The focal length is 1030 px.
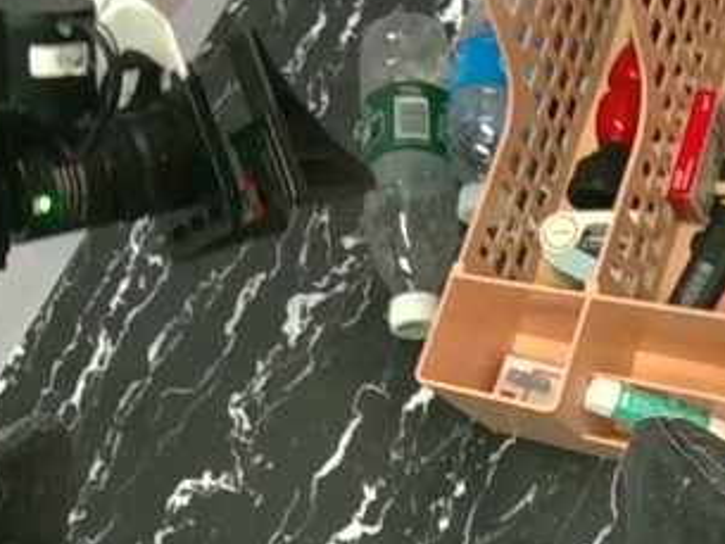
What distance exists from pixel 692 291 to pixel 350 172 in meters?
0.20

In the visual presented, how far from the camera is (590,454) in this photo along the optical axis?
0.57 metres

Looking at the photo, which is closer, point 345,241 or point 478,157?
point 478,157

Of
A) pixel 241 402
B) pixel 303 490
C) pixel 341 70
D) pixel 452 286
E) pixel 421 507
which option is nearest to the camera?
pixel 452 286

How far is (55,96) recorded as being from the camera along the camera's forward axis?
48.5 cm

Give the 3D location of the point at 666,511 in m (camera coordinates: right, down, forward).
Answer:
(0.038, 0.030, 0.127)

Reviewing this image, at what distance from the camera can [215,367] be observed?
2.461ft

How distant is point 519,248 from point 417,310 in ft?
0.24

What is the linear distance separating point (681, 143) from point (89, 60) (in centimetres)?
31.8

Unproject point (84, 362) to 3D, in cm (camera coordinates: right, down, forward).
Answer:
(-22.0, 7.2, 82.6)

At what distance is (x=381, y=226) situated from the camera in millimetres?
664

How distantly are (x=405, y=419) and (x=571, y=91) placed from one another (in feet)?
0.75

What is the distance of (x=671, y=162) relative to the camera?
1.877 ft

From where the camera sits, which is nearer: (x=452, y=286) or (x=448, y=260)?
(x=452, y=286)

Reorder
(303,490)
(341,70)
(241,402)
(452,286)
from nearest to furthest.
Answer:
(452,286)
(303,490)
(241,402)
(341,70)

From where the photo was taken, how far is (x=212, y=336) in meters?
0.77

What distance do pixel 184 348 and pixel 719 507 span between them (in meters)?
0.69

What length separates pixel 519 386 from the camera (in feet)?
1.95

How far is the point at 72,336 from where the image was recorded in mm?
846

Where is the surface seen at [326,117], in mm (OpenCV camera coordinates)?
(-26, -117, 796)

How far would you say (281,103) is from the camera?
0.56 m

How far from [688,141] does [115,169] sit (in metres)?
0.31

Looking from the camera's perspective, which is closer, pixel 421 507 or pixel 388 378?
pixel 421 507
